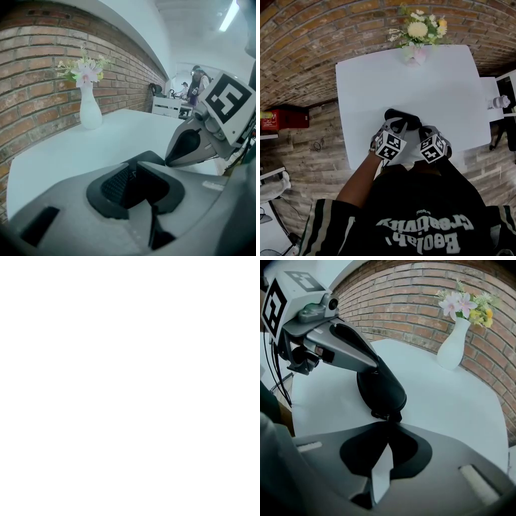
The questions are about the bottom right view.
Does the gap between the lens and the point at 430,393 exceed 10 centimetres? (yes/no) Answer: Yes.
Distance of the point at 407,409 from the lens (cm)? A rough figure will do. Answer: Roughly 15 centimetres.
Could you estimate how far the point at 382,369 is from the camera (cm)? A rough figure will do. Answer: Roughly 13 centimetres.
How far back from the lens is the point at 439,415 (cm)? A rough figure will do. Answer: Roughly 14 centimetres.
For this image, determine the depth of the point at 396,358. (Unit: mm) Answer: Roughly 285 millimetres.
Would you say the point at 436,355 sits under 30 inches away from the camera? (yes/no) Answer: Yes.
